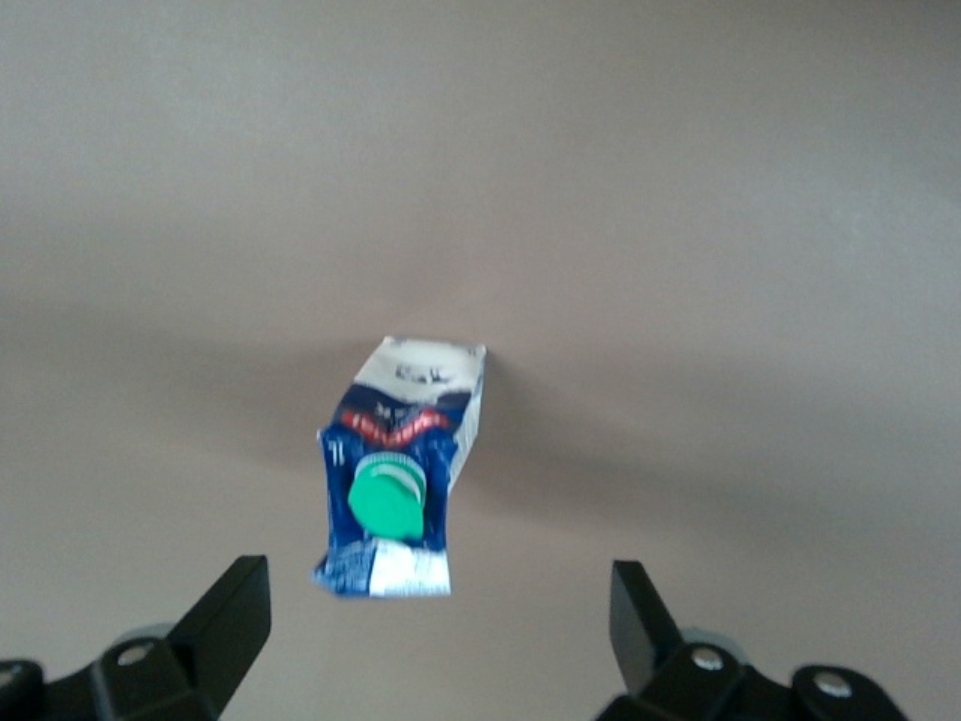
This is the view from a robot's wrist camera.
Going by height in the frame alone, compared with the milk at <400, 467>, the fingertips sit lower.
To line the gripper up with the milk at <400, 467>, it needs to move 2.4 cm to the left.
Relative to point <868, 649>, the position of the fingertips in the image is higher.
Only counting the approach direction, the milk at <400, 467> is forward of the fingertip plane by 8.6 cm.
